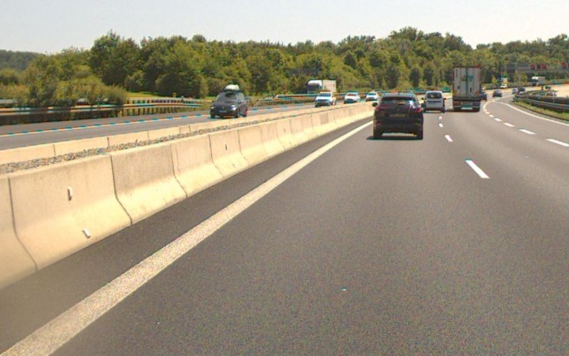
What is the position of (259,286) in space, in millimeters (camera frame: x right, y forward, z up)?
(-198, 9216, -824)

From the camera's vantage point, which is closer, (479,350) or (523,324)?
(479,350)

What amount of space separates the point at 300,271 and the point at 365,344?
291 centimetres

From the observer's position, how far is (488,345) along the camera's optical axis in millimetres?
6996

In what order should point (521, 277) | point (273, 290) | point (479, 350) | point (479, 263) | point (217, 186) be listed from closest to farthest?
point (479, 350) → point (273, 290) → point (521, 277) → point (479, 263) → point (217, 186)

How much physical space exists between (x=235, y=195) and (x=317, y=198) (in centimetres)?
133

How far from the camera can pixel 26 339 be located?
7.25 metres

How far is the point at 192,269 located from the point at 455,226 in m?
4.19

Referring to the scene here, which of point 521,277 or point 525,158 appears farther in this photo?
point 525,158

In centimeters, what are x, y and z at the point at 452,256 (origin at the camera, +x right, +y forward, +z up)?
(166, 1107, -74)

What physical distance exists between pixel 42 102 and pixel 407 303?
171 feet

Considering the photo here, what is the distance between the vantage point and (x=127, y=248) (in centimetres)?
1143

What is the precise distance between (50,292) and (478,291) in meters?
3.28

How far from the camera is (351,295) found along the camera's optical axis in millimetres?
8643

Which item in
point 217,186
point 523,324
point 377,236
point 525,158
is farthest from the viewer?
point 525,158

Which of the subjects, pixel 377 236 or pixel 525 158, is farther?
pixel 525 158

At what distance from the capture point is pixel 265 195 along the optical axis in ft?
57.5

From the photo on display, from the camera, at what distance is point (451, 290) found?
892cm

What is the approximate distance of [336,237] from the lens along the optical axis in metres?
12.2

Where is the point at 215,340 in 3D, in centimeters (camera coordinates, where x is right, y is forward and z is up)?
(-42, 725, -97)

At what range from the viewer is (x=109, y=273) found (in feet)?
32.3

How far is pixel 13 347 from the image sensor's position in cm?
705

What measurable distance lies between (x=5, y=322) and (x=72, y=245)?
10.6 feet
